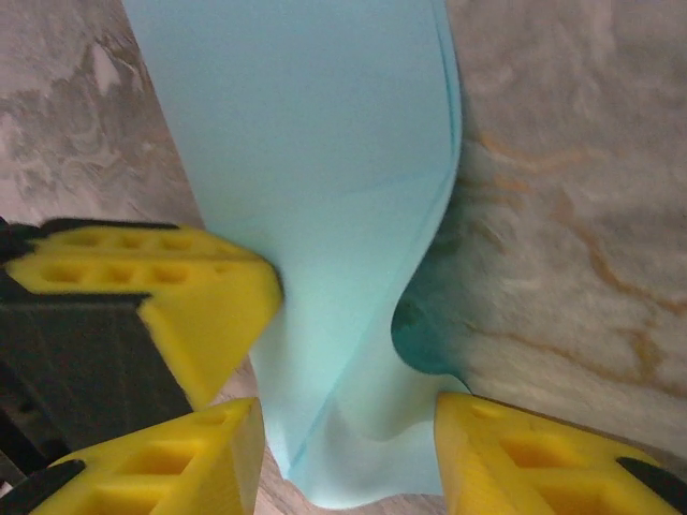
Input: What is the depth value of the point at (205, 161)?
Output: I'd estimate 13.3 cm.
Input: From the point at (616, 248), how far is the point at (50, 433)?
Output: About 13.2 cm.
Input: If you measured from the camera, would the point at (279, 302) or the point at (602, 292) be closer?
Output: Going with the point at (602, 292).
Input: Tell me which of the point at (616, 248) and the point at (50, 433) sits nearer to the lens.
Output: It's the point at (616, 248).
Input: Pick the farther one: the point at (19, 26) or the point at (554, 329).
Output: The farther one is the point at (19, 26).
